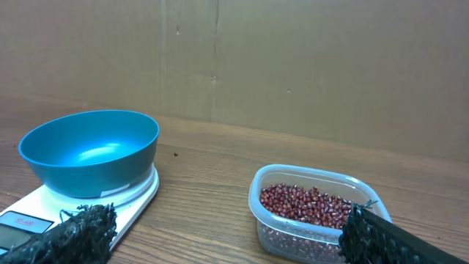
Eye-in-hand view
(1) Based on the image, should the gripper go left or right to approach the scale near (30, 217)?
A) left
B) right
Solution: A) left
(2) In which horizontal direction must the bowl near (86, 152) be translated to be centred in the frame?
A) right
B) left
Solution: A) right
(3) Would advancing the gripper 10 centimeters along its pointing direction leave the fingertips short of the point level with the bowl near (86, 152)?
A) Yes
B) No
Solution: A) Yes
